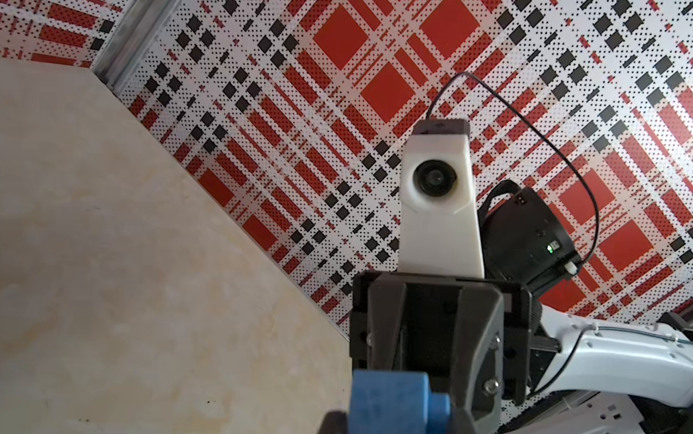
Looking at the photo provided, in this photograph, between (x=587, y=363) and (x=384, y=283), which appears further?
(x=587, y=363)

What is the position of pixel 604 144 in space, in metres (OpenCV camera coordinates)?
(0.433, -0.114, 0.565)

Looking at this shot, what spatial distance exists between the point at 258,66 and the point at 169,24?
6.66 inches

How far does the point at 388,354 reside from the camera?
154 mm

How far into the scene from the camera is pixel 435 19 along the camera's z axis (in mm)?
584

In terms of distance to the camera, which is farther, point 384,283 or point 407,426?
point 384,283

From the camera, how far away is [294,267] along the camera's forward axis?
75.3cm

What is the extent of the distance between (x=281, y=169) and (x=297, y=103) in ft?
0.39

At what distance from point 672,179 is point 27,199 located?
35.13 inches

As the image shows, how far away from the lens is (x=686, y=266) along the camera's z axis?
577mm

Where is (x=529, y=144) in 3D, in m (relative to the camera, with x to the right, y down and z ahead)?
(0.315, -0.115, 0.592)

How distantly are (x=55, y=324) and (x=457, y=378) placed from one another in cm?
38.8

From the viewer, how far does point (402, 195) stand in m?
0.19

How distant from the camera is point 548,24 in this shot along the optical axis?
546 millimetres

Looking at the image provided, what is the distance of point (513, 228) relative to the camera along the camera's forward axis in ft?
0.84

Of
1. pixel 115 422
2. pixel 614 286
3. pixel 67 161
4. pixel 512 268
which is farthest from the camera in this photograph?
pixel 614 286

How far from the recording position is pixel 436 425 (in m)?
0.08

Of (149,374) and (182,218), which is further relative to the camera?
(182,218)

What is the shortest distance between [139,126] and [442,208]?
2.036 ft

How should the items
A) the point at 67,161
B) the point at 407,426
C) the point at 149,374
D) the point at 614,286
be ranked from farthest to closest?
the point at 614,286 > the point at 67,161 > the point at 149,374 > the point at 407,426

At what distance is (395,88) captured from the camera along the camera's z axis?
624 millimetres

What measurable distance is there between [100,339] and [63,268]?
0.08m

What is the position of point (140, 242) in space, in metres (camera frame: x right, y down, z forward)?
(-0.255, 0.031, 0.501)
